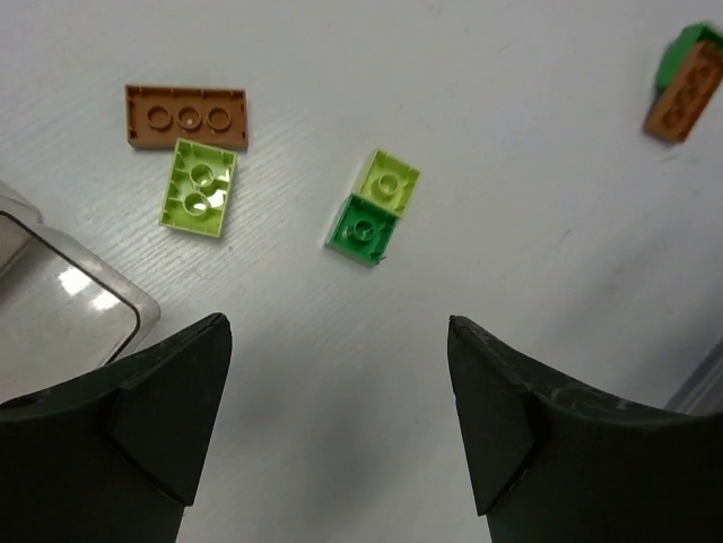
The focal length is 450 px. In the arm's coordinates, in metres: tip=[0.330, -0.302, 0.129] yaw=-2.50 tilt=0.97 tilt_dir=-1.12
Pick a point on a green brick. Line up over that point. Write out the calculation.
Green brick: at (201, 174)
Spot straight below the gripper: (291, 314)
Error right in the picture ≈ -0.053 m
Error up in the picture ≈ 0.077 m
Picture right, in the arm's axes = (cos(yaw), sin(yaw)) = (cos(-2.50), sin(-2.50)) = (-0.801, -0.598)
Picture up, in the arm's axes = (-sin(yaw), cos(yaw)) = (0.598, -0.801)
Move = error right × picture right + error up × picture up = -0.053 × (-0.801, -0.598) + 0.077 × (0.598, -0.801) = (0.088, -0.030) m
New position = tip + move = (0.330, -0.302) + (0.088, -0.030) = (0.418, -0.332) m
Distance to move = √(0.088² + (-0.030)²) = 0.093 m
Lined up already (within 0.02 m)? 0.093 ≥ 0.02, so no
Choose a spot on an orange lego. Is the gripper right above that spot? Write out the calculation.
Orange lego: at (164, 113)
Spot straight below the gripper: (291, 314)
Error right in the picture ≈ -0.074 m
Error up in the picture ≈ 0.113 m
Picture right, in the arm's axes = (cos(yaw), sin(yaw)) = (cos(-2.50), sin(-2.50)) = (-0.801, -0.598)
Picture up, in the arm's axes = (-sin(yaw), cos(yaw)) = (0.598, -0.801)
Move = error right × picture right + error up × picture up = -0.074 × (-0.801, -0.598) + 0.113 × (0.598, -0.801) = (0.127, -0.046) m
New position = tip + move = (0.330, -0.302) + (0.127, -0.046) = (0.457, -0.348) m
Distance to move = √(0.127² + (-0.046)²) = 0.135 m
Lined up (within 0.02 m)? 0.135 ≥ 0.02, so no
